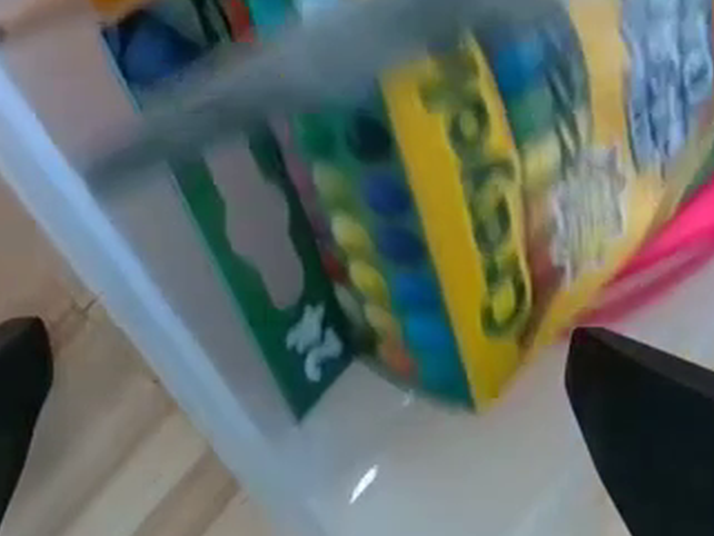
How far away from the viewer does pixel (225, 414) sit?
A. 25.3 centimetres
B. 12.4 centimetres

B

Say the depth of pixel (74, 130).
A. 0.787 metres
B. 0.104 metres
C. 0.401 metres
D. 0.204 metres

B

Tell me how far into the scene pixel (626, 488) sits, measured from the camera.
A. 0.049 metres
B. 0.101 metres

B

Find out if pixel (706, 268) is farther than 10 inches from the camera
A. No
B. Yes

A

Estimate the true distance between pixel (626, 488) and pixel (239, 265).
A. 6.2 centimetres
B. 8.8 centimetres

A

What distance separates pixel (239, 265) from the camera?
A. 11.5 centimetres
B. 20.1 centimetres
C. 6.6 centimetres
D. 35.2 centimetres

A

